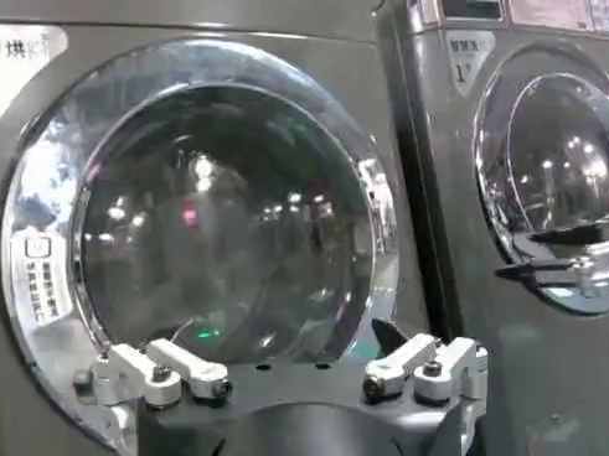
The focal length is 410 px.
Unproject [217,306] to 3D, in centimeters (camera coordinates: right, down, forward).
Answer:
(-12.8, 11.6, 59.1)

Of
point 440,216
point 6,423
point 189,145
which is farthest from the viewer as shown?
point 440,216

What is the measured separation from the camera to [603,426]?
2.677 ft

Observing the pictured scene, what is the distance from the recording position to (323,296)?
0.63 m

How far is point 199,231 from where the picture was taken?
1.913ft

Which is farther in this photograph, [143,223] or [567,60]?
[567,60]

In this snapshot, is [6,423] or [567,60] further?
[567,60]

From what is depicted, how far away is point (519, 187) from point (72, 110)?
2.669ft

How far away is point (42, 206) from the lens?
1.445ft

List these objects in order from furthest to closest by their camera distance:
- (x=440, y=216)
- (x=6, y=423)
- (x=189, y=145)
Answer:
(x=440, y=216) > (x=189, y=145) > (x=6, y=423)

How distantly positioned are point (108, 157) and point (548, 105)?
914 millimetres

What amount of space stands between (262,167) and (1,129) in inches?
13.19

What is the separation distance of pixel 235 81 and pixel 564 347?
0.77 m

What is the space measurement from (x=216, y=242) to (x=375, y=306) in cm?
25.2

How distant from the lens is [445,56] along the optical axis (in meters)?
0.80

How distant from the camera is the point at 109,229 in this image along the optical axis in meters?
0.53

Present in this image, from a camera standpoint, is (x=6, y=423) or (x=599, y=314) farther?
(x=599, y=314)

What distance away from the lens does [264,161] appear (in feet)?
2.02

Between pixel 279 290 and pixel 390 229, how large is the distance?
0.19 metres

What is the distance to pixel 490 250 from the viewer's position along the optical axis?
0.78 meters

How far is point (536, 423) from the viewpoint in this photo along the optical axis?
74.9 cm

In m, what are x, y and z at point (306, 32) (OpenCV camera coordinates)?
(0.002, -0.305, 0.644)

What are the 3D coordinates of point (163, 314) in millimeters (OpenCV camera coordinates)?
(-198, 120, 554)
